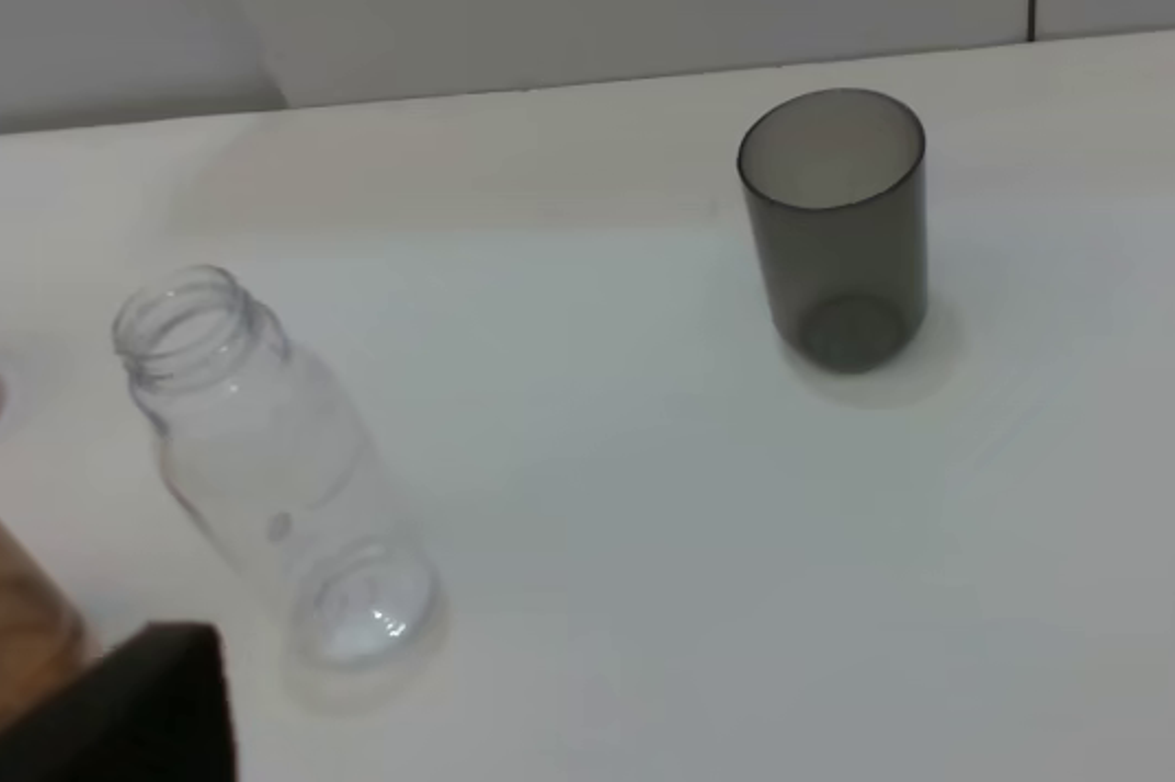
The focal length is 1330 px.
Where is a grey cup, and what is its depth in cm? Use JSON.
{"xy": [836, 226], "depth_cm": 48.5}
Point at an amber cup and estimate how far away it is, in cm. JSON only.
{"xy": [9, 649], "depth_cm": 47.6}
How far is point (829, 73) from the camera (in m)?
0.72
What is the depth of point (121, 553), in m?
0.57
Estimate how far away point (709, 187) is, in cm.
66.5
